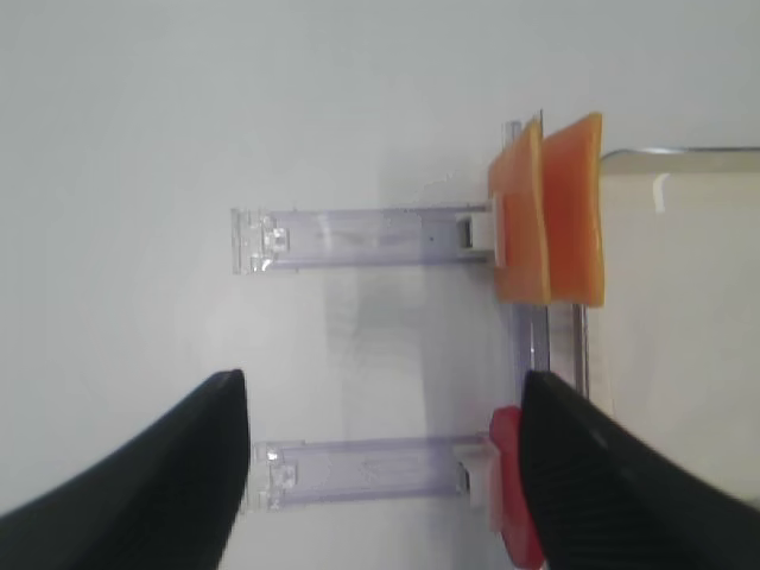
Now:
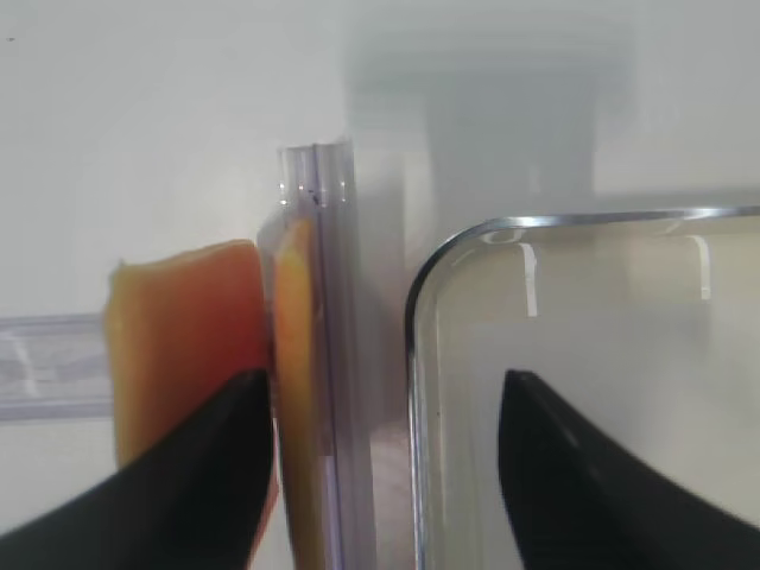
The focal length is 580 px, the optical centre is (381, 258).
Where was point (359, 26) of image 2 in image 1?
[540, 60]
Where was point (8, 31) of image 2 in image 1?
[368, 57]
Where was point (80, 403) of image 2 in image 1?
[384, 252]
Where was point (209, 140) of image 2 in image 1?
[464, 113]
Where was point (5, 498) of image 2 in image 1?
[335, 309]
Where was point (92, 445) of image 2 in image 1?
[388, 277]
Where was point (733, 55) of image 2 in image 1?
[716, 79]
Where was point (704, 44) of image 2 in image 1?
[703, 74]
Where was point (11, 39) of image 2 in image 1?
[369, 61]
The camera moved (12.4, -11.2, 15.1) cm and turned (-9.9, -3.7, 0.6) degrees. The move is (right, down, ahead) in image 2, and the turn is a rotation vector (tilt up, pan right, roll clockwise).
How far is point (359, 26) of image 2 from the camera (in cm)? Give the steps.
In image 1: (540, 60)
Lens distortion: small
Without the rotation = (540, 60) rotated by (9.9, 3.7, -0.6) degrees = (593, -68)
Shift in x = 593 - 359 = 234 px
Pixels from centre = 593 - 381 = 212 px
Depth = (focal length · move right - pixels from centre · move ahead) / shift = (580 · 12.4 - 212 · 15.1) / 234 = (7192 - 3201.2) / 234 = 3990.8 / 234 = 17.1 cm
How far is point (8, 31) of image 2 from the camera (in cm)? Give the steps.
In image 1: (368, 57)
Lens distortion: small
Without the rotation = (368, 57) rotated by (9.9, 3.7, -0.6) degrees = (403, -64)
Shift in x = 403 - 8 = 395 px
Pixels from centre = 403 - 381 = 22 px
Depth = (focal length · move right - pixels from centre · move ahead) / shift = (580 · 12.4 - 22 · 15.1) / 395 = (7192 - 332.2) / 395 = 6859.8 / 395 = 17.4 cm
